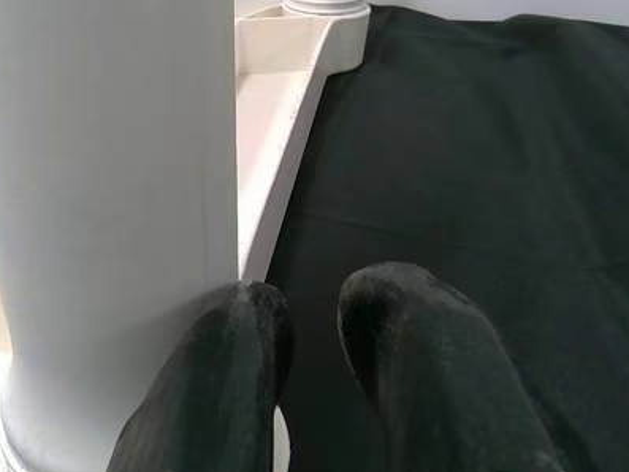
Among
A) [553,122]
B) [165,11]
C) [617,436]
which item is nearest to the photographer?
[165,11]

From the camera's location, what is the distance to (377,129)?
1.053 ft

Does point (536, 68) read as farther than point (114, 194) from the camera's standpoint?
Yes

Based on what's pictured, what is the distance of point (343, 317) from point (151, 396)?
0.033 m

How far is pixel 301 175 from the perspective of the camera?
28.1cm

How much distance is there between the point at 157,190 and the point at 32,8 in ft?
0.084

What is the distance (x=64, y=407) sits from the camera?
93mm

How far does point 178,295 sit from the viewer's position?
0.292ft

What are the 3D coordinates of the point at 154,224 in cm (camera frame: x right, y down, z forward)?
(-2.1, -0.2, 8.2)

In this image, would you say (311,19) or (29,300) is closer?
(29,300)

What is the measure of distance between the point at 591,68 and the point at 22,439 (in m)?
0.378

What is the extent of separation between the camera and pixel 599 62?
0.391 m

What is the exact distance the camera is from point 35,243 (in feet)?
0.264

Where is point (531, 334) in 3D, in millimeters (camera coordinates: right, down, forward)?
(68, 31, 208)

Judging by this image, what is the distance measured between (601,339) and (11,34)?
193mm

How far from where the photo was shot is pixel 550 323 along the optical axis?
0.213 m

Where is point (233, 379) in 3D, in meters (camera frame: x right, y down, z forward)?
(-0.009, 0.015, 0.068)

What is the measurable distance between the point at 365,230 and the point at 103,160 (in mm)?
182

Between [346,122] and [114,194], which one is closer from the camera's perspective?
[114,194]

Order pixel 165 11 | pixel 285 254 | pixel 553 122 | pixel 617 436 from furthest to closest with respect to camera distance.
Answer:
pixel 553 122, pixel 285 254, pixel 617 436, pixel 165 11

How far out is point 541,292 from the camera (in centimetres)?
22.7

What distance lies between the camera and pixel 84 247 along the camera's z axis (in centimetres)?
8.0
